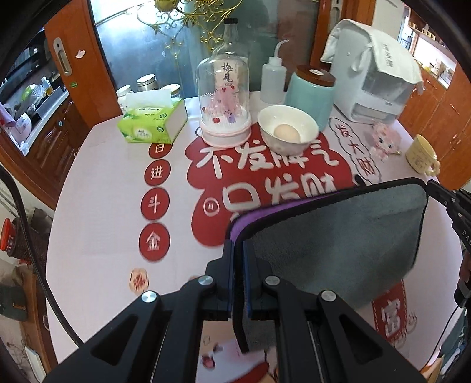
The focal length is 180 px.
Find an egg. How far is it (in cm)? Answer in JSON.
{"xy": [287, 128], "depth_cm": 30.2}
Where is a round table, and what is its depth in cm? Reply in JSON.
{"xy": [103, 206], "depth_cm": 28.9}
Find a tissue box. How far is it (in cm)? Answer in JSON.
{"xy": [153, 122], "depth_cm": 30.9}
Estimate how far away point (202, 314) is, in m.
0.06
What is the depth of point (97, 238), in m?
0.26
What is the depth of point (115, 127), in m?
0.41
